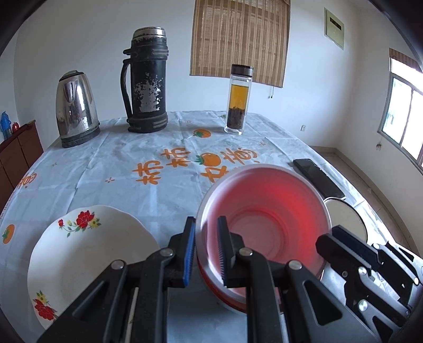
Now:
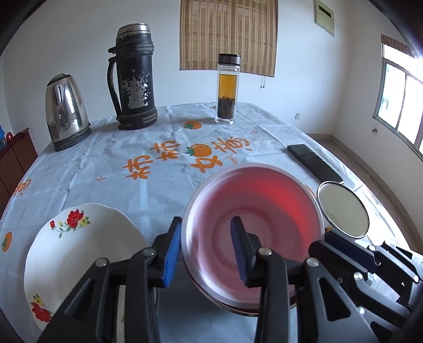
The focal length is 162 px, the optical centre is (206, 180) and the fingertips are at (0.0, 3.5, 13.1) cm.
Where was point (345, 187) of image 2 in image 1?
[346, 203]
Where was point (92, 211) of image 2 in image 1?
[103, 213]
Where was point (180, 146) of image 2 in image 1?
[190, 154]
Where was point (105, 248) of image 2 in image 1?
[115, 250]
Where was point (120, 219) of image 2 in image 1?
[132, 223]
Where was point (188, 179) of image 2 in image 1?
[198, 188]
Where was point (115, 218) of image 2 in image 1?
[126, 222]
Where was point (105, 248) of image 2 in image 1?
[115, 251]
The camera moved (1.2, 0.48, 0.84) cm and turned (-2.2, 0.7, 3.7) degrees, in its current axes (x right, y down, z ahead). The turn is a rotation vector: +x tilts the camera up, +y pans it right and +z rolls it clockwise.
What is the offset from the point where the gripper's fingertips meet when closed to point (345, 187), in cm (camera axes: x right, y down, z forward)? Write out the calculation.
In image 1: (346, 203)
Lens distortion: too large to triangulate
Depth: about 18.7 cm
Right of the camera: about 22.0 cm
Down from the camera: about 1.1 cm
From the fingertips = (right, down, depth) - fingertips = (22.0, 1.1, 18.7) - (0.0, 3.5, 13.1) = (22.0, -2.4, 5.6) cm
Would closing now pinch that exact spot? no
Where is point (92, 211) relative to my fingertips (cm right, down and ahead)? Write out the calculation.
In image 1: (103, 213)
Lens distortion: too large to triangulate
Depth: about 15.0 cm
Right of the camera: about -13.1 cm
Down from the camera: about 3.5 cm
From the fingertips = (right, down, depth) - fingertips = (-13.1, 3.5, 15.0) - (0.0, 3.5, 13.1) = (-13.1, 0.0, 1.9) cm
Would closing now pinch that exact spot? no
